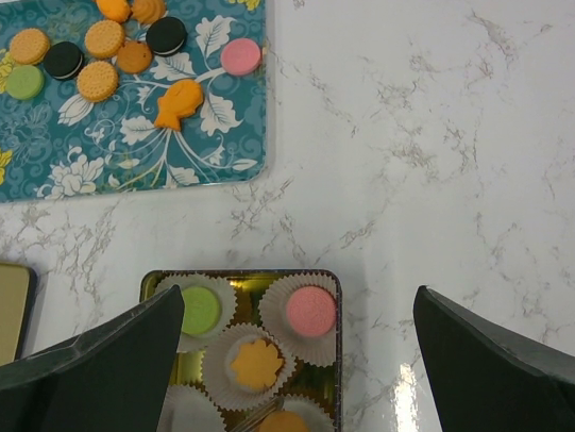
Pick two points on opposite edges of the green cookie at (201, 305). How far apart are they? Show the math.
True span ~ 4.3 cm
Endpoints: (201, 286), (201, 333)
Span in pixels = 333 - 286 = 47 px
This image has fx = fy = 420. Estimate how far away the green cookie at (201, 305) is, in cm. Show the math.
Distance = focal length * true span / span in pixels = 420 * 4.3 / 47 = 38.4 cm
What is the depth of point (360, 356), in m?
0.367
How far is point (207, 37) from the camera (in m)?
0.467
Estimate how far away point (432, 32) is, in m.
0.433
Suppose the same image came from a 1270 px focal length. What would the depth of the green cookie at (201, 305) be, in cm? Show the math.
Distance = focal length * true span / span in pixels = 1270 * 4.3 / 47 = 116.2 cm
